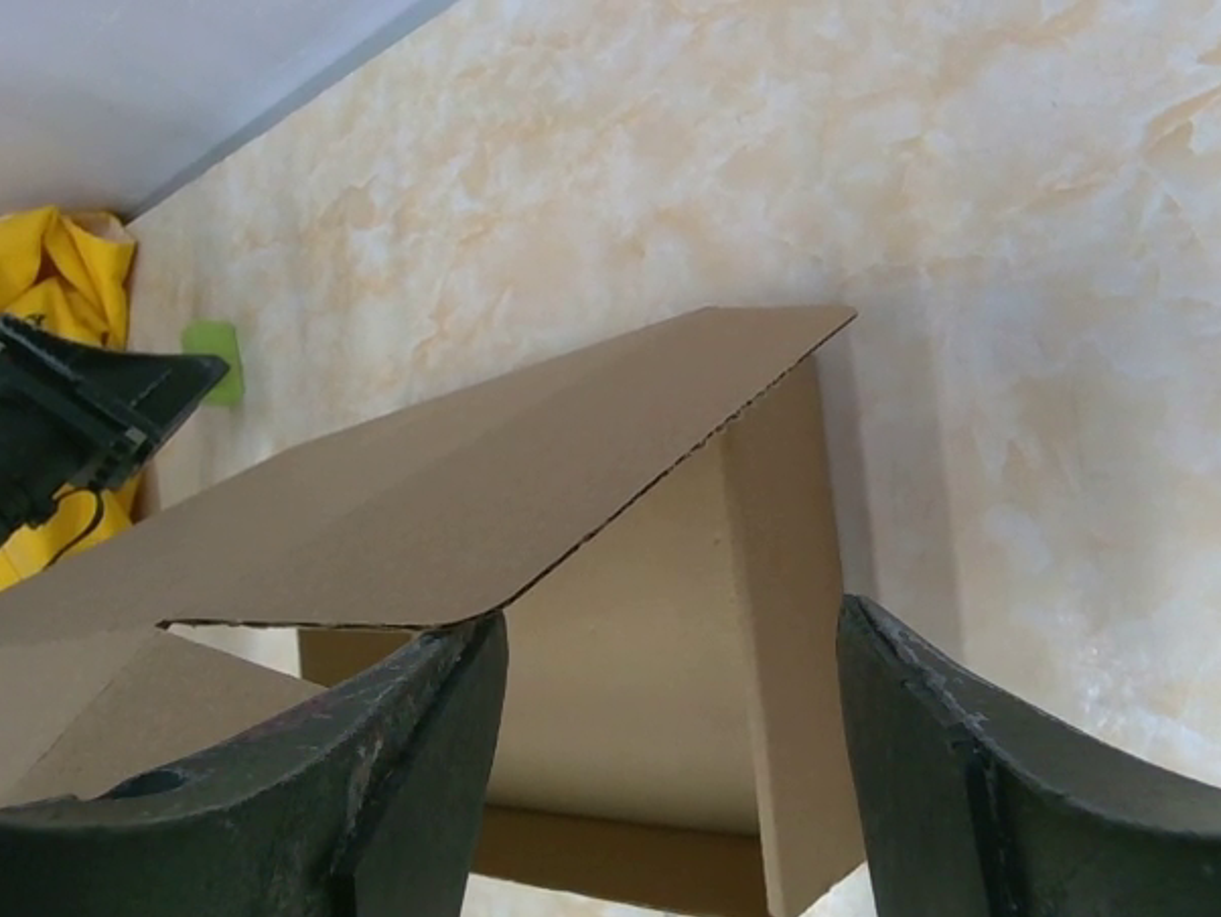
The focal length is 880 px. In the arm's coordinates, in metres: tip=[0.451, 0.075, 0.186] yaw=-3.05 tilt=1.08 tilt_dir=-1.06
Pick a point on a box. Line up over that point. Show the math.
Box: pixel (595, 496)
Spot straight below the gripper: (990, 587)
Gap right in the picture ≈ -0.023 m
Gap up in the picture ≈ 0.021 m
Picture right, in the arm's axes = (cos(yaw), sin(yaw)) = (cos(-3.05), sin(-3.05)) = (-0.996, -0.091)
Picture up, in the arm's axes = (-sin(yaw), cos(yaw)) = (0.091, -0.996)
Move = gap right × picture right + gap up × picture up = -0.023 × (-0.996, -0.091) + 0.021 × (0.091, -0.996) = (0.025, -0.019) m
Goal = tip + move = (0.451, 0.075) + (0.025, -0.019) = (0.476, 0.056) m
Length of the move = √(0.025² + (-0.019)²) = 0.031 m
Lined up before moving (within 0.02 m)? 0.031 ≥ 0.02, so no
